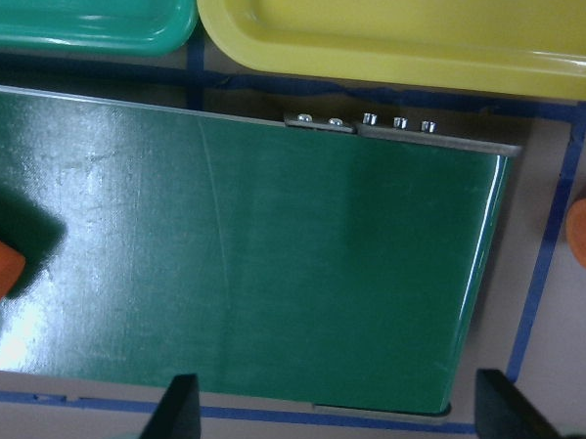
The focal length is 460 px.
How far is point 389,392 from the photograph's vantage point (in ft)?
0.83

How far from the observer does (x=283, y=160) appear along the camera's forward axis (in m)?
0.21

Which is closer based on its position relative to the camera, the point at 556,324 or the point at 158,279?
the point at 158,279

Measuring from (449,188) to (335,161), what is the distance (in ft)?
0.19

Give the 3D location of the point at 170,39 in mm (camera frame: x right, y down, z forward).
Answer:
(-64, -95, 240)

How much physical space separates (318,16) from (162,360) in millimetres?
210

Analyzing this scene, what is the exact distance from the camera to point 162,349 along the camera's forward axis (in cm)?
24.4

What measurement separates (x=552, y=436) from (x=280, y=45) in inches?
8.13

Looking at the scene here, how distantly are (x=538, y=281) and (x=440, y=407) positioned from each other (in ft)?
0.39

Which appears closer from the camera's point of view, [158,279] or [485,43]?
[158,279]

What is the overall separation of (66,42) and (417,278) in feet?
0.73

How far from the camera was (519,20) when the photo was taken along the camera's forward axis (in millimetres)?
259

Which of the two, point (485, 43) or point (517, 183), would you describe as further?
point (517, 183)

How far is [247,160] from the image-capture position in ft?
0.71

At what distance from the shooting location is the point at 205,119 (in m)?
0.21

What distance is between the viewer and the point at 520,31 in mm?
261

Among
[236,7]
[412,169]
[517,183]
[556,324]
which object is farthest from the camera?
[556,324]

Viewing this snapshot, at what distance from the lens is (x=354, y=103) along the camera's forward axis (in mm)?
275

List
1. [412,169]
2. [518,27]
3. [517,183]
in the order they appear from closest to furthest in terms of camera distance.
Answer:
1. [412,169]
2. [518,27]
3. [517,183]

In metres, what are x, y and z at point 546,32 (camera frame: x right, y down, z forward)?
(0.147, -0.109, 0.261)

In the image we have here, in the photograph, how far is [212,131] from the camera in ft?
0.69

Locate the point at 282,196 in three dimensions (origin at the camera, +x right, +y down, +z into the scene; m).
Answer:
(-0.005, -0.011, 0.220)

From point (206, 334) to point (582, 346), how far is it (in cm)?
27.1
